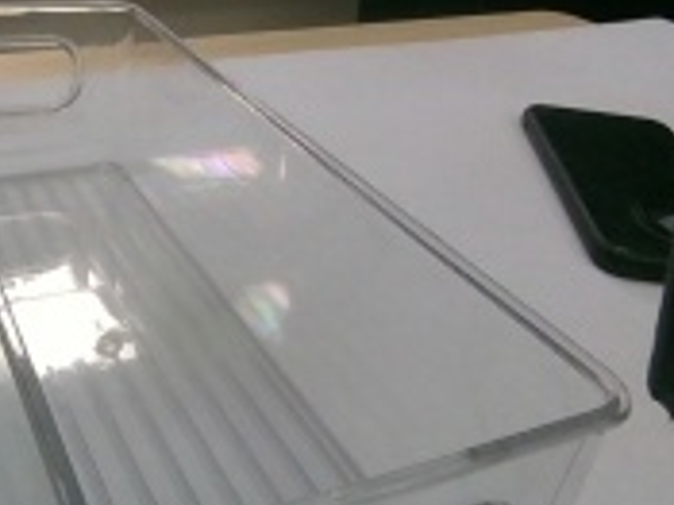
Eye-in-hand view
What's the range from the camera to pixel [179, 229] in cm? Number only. 31.6
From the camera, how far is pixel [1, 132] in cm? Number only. 32.4
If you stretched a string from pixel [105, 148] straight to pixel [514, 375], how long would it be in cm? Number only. 22.7
